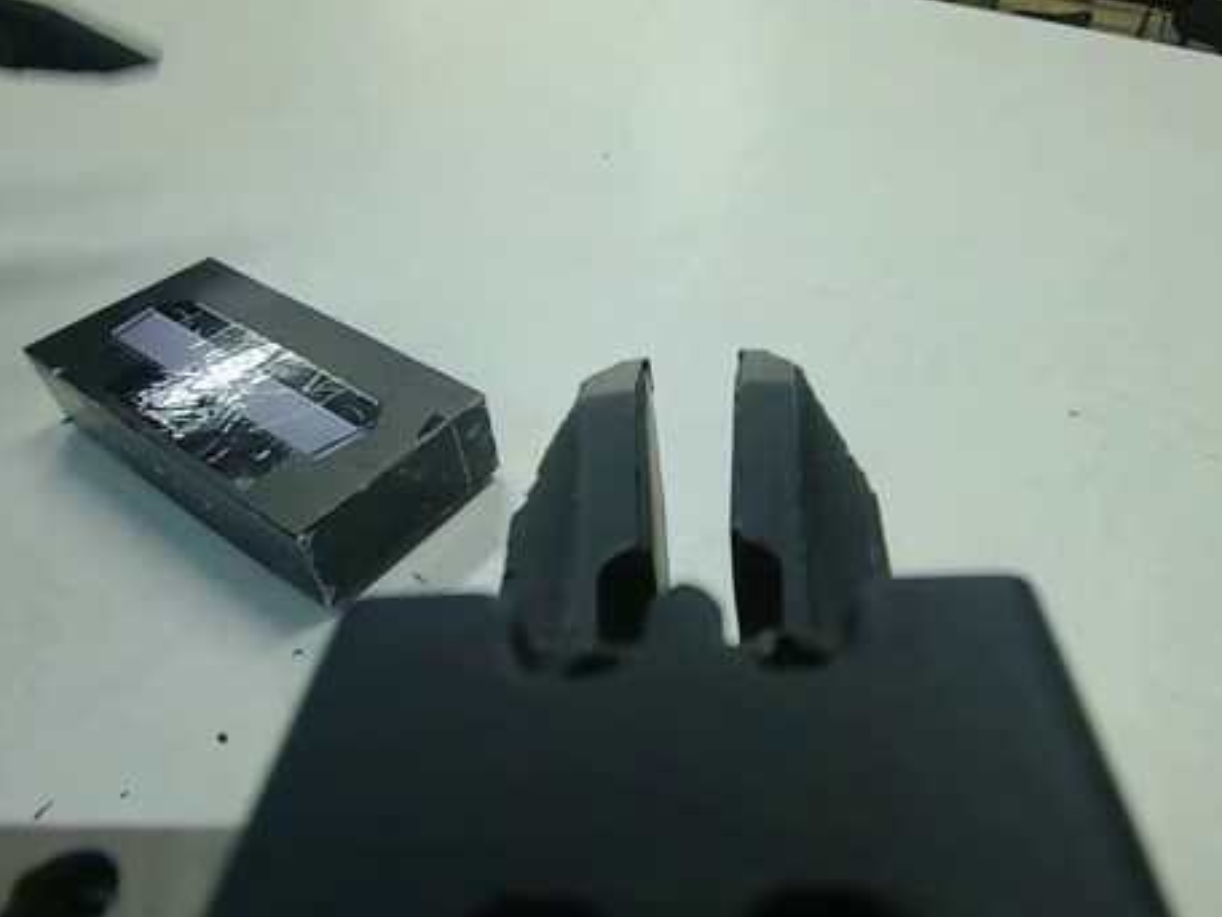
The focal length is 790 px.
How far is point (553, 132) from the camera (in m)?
0.39
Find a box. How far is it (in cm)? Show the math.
Position in the image: (306, 438)
Opposite edges: (189, 511), (328, 317)
Size in pixels = √((328 − 189)² + (511 − 317)²) = 239 px
Real size ≈ 6.2 cm
Depth = focal length × real size ÷ size in pixels = 790 × 6.2 ÷ 239 = 20.5 cm
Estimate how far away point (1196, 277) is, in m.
0.30
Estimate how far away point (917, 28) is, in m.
0.58
